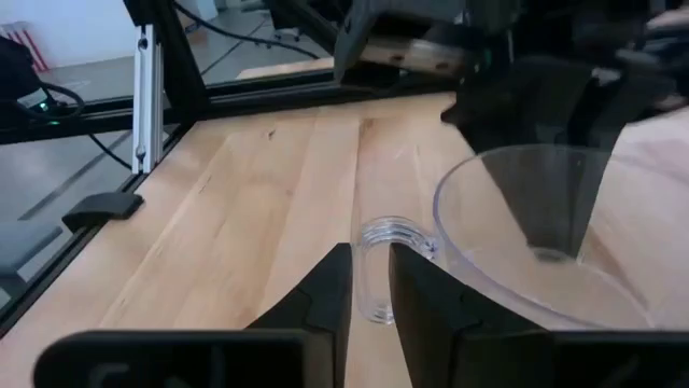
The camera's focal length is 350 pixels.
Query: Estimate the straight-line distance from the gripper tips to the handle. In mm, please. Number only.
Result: 106
